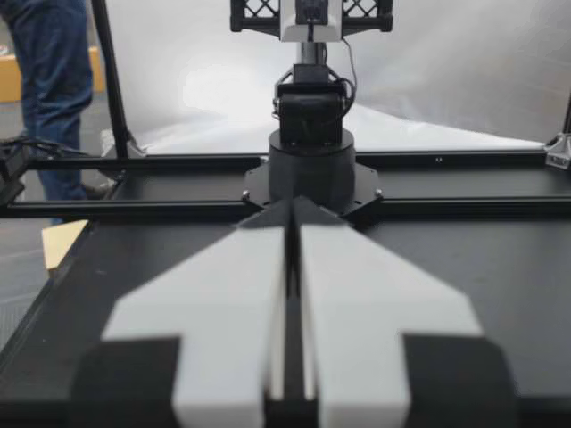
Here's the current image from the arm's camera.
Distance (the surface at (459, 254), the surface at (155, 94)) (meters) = 0.639
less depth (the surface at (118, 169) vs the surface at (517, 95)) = surface at (118, 169)
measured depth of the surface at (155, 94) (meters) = 1.040
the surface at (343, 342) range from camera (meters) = 0.063
